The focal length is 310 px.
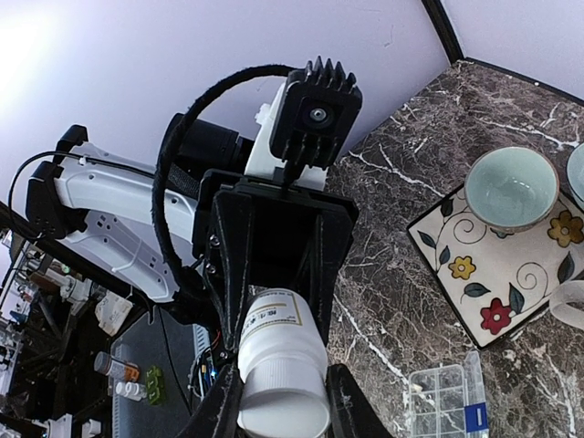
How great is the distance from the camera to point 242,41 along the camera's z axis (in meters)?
0.507

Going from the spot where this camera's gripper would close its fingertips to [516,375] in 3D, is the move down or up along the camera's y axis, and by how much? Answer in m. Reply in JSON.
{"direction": "down", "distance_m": 0.115}

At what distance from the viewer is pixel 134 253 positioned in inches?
16.36

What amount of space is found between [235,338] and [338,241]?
76mm

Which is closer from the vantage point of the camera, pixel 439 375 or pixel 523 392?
pixel 523 392

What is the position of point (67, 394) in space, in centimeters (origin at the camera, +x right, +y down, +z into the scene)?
(-214.8, 173.3, 224.9)

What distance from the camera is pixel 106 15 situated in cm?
40.8

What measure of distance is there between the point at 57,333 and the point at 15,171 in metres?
3.173

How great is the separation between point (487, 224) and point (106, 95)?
63.7cm

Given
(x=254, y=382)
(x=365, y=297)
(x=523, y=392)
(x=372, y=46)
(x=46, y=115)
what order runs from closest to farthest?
(x=254, y=382) → (x=523, y=392) → (x=365, y=297) → (x=46, y=115) → (x=372, y=46)

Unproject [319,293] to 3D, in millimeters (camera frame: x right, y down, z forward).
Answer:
(17, 35, 147)

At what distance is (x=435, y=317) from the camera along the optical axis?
0.345 metres

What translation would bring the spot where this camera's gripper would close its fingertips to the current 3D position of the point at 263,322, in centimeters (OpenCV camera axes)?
(-0.8, -1.5, 1.6)

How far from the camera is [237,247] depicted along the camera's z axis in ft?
0.493

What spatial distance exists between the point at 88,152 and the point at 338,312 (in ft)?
1.281

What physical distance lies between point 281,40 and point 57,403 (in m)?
3.432

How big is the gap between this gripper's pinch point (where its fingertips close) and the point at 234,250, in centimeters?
7.1

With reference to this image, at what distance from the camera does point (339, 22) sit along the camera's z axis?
0.525 metres

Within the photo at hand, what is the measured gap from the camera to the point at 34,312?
2.586 m

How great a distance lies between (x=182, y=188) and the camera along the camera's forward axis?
0.271 metres

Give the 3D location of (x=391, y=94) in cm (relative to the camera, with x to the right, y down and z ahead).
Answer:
(24.2, -28.2, 63.9)

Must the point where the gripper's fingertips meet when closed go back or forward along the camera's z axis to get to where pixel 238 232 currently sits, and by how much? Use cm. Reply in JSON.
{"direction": "forward", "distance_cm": 6.2}

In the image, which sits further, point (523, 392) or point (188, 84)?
point (188, 84)

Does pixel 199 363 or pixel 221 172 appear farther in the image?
pixel 199 363

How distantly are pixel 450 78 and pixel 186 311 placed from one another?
689mm

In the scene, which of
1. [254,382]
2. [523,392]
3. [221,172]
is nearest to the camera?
[254,382]

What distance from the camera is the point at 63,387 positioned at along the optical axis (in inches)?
89.94
